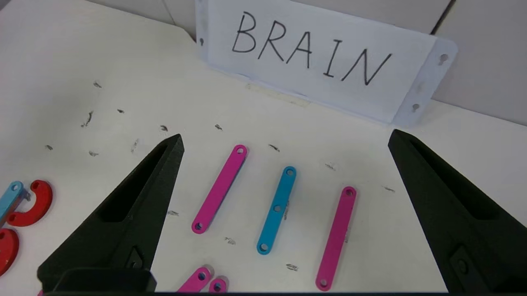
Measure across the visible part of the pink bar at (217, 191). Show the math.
True span ≈ 13.1 cm
Edge pixels: (196, 233), (243, 145)
Span in pixels = √((243 − 196)² + (233 − 145)²) = 100 px
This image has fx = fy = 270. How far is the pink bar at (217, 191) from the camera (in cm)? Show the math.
Depth = focal length × true span / span in pixels = 270 × 13.1 / 100 = 35.4 cm
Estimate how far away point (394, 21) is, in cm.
30.1
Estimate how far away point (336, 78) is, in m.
0.366
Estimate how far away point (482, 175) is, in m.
0.338
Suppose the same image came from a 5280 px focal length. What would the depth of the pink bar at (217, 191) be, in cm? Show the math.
Depth = focal length × true span / span in pixels = 5280 × 13.1 / 100 = 691.7 cm
